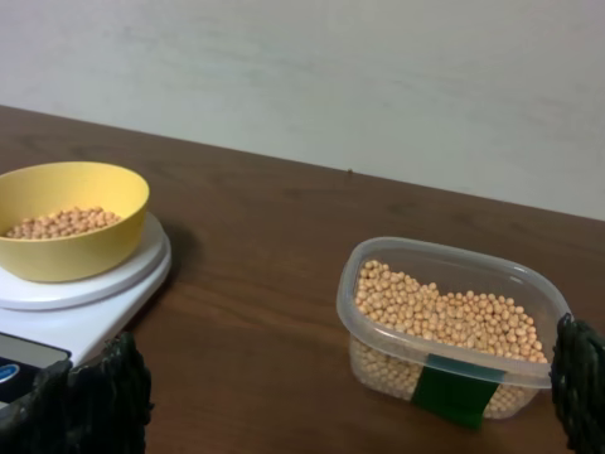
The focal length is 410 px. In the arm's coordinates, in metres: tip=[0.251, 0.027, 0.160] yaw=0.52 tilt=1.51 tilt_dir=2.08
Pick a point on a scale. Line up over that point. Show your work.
Scale: pixel (19, 325)
Going straight down, the gripper lands: below the picture
Error right in the picture ≈ -0.198 m
Error up in the picture ≈ 0.140 m
Picture right, in the arm's axes = (cos(yaw), sin(yaw)) = (cos(0.52), sin(0.52)) = (0.868, 0.497)
Picture up, in the arm's axes = (-sin(yaw), cos(yaw)) = (-0.497, 0.868)
Move = error right × picture right + error up × picture up = -0.198 × (0.868, 0.497) + 0.140 × (-0.497, 0.868) = (-0.241, 0.023) m
Target = tip + move = (0.251, 0.027) + (-0.241, 0.023) = (0.010, 0.050) m
Distance to move = √((-0.241)² + 0.023²) = 0.242 m
Already lined up (within 0.02 m)? 0.242 ≥ 0.02, so no
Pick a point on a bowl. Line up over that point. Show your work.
Bowl: pixel (42, 189)
Going straight down, the gripper lands: below the picture
Error right in the picture ≈ -0.237 m
Error up in the picture ≈ 0.242 m
Picture right, in the arm's axes = (cos(yaw), sin(yaw)) = (cos(0.52), sin(0.52)) = (0.868, 0.497)
Picture up, in the arm's axes = (-sin(yaw), cos(yaw)) = (-0.497, 0.868)
Move = error right × picture right + error up × picture up = -0.237 × (0.868, 0.497) + 0.242 × (-0.497, 0.868) = (-0.326, 0.092) m
Target = tip + move = (0.251, 0.027) + (-0.326, 0.092) = (-0.075, 0.119) m
Distance to move = √((-0.326)² + 0.092²) = 0.339 m
Already lined up (within 0.02 m)? 0.339 ≥ 0.02, so no
